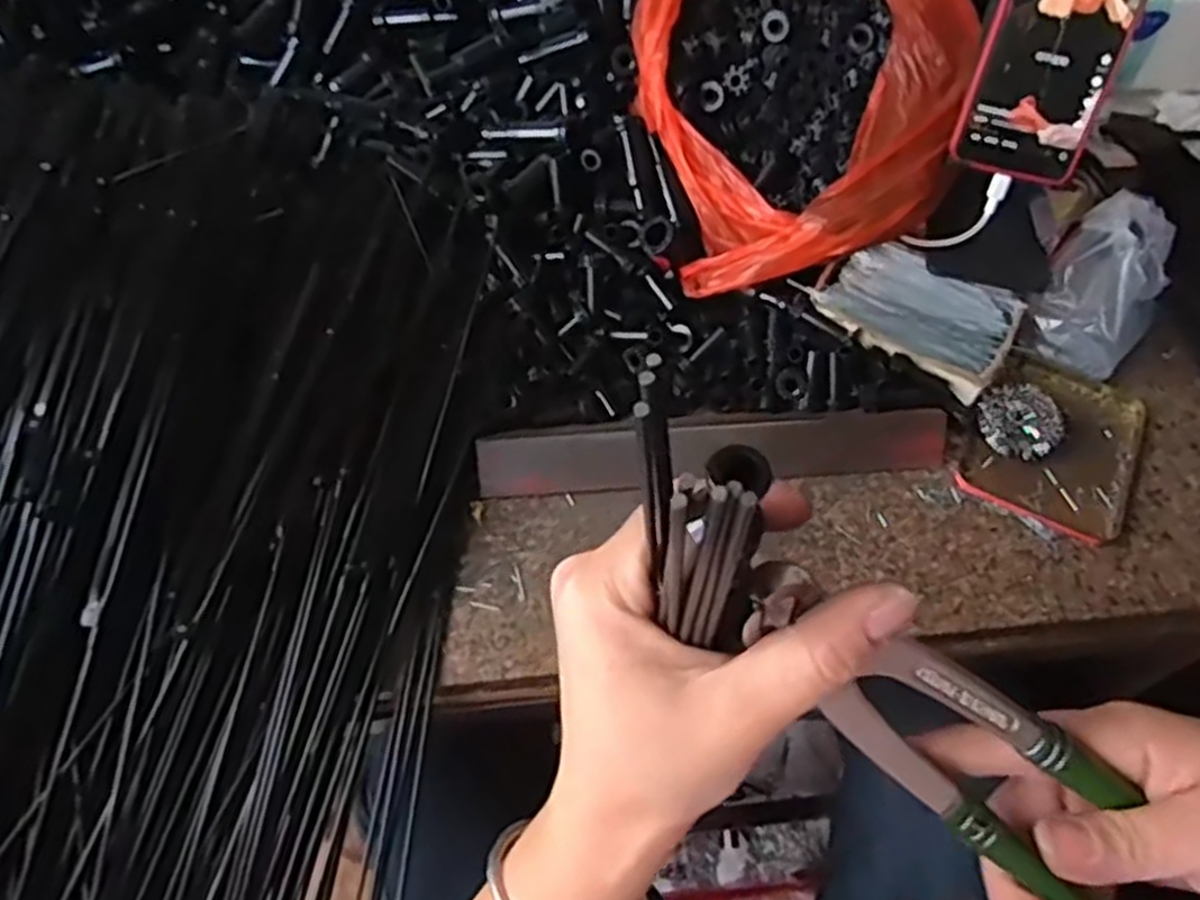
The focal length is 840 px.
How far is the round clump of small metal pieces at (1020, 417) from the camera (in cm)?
54.1
